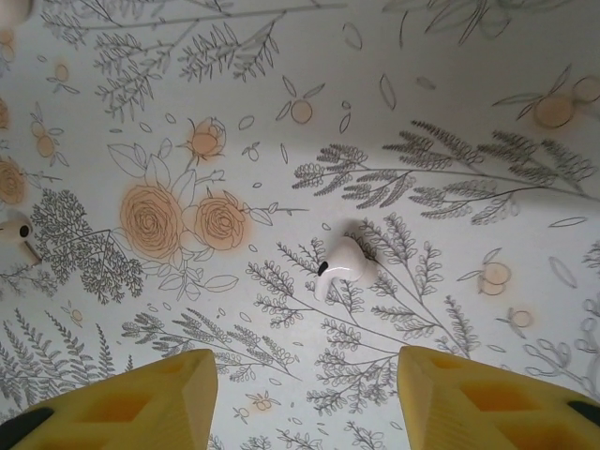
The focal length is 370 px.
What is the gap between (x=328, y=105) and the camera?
0.479 feet

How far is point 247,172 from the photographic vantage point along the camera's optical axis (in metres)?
0.164

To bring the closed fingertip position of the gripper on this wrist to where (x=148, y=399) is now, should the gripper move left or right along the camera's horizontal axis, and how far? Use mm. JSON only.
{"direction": "left", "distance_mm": 31}

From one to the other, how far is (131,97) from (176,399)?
15.5 centimetres

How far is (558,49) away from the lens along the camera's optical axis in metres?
0.118

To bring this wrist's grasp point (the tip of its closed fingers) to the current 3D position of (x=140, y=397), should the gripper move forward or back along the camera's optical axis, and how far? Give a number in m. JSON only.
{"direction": "back", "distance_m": 0.023}

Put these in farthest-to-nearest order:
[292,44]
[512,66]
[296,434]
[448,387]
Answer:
[296,434] → [292,44] → [512,66] → [448,387]

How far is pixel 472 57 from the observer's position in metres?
0.126

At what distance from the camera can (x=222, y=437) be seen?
20.7cm

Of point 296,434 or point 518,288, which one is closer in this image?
point 518,288

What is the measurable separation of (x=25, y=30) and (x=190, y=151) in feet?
0.372

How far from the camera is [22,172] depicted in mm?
212

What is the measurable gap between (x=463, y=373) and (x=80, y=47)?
8.39 inches

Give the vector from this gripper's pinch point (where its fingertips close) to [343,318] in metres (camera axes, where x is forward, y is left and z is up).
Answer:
(0.072, -0.017, -0.007)

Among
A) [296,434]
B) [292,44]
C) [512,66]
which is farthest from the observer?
[296,434]

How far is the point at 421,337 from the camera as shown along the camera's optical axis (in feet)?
0.509

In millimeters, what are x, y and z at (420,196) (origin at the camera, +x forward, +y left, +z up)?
(142, -46, 11)

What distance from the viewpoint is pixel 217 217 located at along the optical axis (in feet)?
0.574

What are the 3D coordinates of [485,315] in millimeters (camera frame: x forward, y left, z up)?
(144, -72, -36)

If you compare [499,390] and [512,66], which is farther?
[512,66]

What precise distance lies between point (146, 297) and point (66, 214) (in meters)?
0.068

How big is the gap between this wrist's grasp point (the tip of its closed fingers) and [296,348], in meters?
0.087

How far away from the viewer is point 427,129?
13.6 centimetres

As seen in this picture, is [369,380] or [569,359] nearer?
[569,359]

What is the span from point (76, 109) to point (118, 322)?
0.120 m

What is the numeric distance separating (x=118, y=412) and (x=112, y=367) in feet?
0.595

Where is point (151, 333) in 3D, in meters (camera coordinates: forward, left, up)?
(0.207, 0.086, -0.062)
